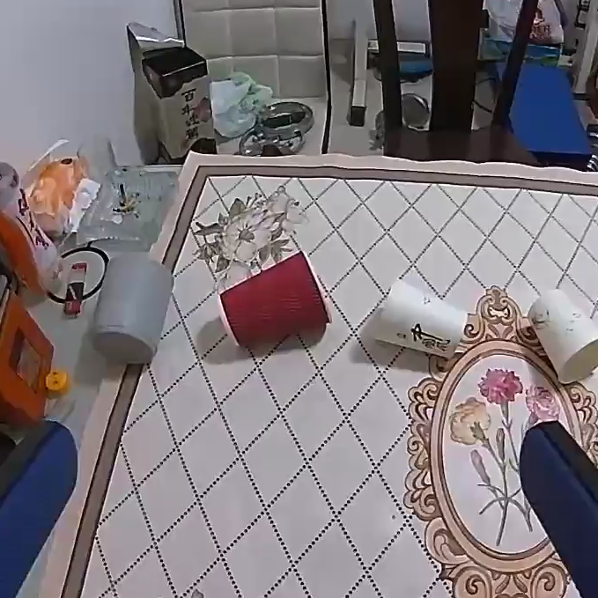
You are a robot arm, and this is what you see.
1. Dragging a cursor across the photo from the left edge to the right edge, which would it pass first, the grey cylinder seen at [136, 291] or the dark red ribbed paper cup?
the grey cylinder
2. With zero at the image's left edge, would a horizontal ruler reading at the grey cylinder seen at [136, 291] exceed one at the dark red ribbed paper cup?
no
